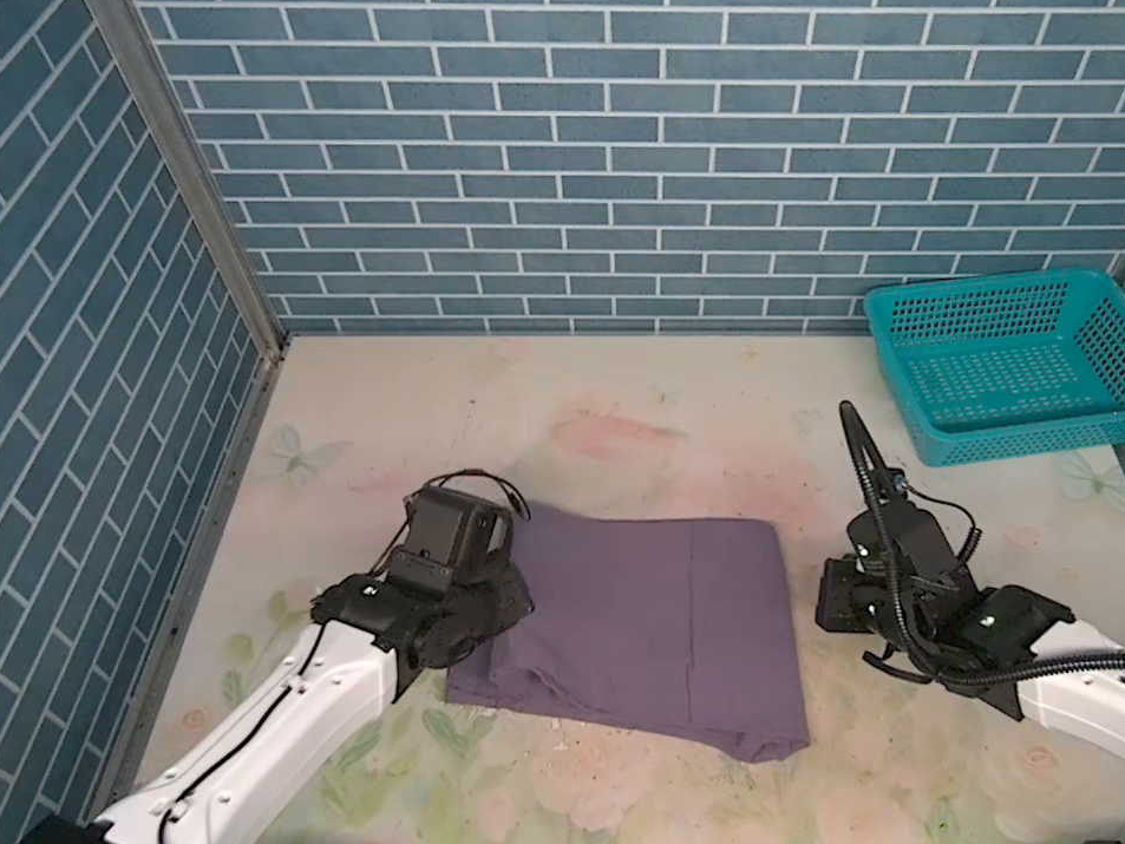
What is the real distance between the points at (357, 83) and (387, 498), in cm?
48.4
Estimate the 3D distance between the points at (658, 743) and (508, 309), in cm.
63.9
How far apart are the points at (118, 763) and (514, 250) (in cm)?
73.7
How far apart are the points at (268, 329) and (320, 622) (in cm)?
77.5
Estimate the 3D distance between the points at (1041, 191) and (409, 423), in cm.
85.9
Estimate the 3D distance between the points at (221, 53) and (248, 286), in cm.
32.4
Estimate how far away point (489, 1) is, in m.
0.905
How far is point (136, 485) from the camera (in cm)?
94.8
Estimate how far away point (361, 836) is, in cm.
81.3
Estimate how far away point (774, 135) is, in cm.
101.9
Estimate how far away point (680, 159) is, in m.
1.045
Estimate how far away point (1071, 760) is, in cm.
86.7
